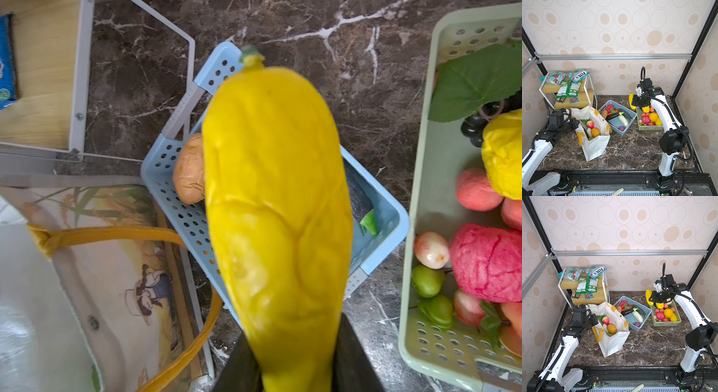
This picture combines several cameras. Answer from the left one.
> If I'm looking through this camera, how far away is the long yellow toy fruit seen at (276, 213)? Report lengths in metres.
0.059
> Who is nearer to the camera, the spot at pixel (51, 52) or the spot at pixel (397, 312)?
spot at pixel (397, 312)
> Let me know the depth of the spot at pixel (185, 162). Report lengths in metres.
0.342
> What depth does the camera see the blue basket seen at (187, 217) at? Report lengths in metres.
0.368
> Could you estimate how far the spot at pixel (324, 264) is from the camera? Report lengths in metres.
0.063
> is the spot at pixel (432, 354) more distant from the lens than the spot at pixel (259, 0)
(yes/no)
no
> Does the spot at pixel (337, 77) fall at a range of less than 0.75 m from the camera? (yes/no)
yes
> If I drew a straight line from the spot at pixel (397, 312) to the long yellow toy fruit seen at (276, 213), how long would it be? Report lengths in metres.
0.311
